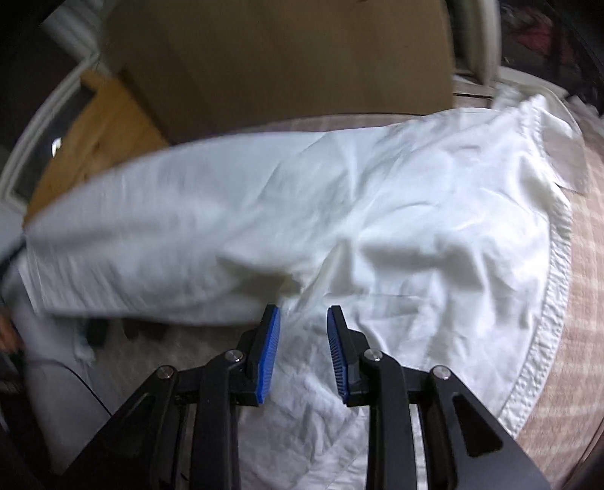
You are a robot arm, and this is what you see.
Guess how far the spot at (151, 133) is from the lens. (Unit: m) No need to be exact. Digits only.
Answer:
0.42
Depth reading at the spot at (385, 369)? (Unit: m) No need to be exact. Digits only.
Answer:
0.07
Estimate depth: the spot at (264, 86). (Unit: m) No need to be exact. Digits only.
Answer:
0.28
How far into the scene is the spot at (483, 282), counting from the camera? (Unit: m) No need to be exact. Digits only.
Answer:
0.13
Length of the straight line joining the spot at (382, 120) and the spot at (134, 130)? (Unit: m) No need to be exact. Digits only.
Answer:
0.53
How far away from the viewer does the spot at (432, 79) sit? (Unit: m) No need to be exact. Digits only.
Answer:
0.17
